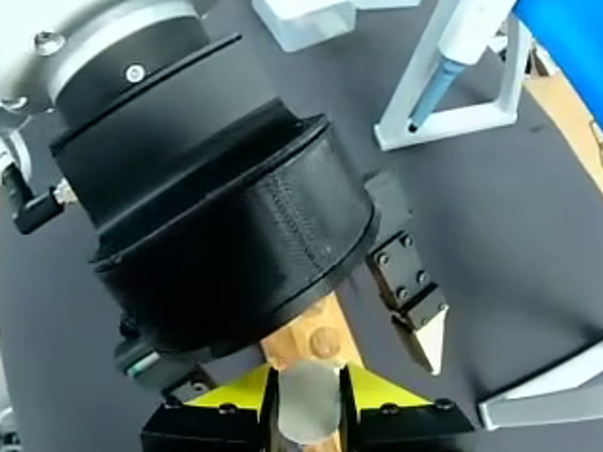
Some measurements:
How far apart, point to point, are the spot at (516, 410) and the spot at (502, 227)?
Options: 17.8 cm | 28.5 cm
17.8 cm
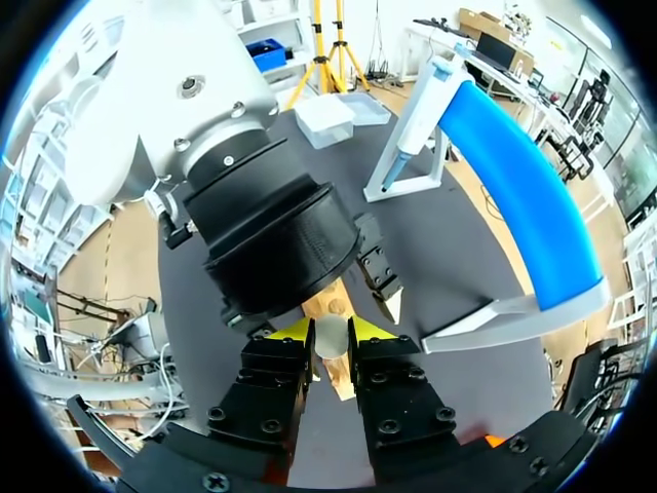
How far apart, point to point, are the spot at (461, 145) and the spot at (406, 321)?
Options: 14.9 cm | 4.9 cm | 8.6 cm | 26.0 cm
26.0 cm
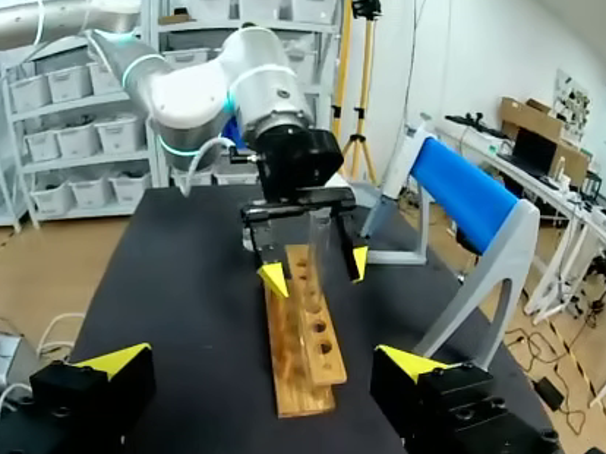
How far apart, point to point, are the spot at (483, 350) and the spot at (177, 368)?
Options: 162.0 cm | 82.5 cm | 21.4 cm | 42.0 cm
42.0 cm
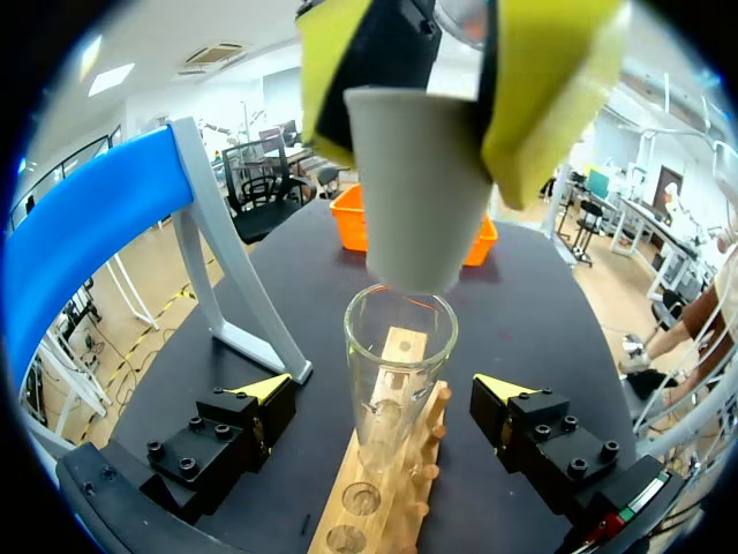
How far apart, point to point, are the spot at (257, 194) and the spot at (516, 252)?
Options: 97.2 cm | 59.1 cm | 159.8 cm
159.8 cm
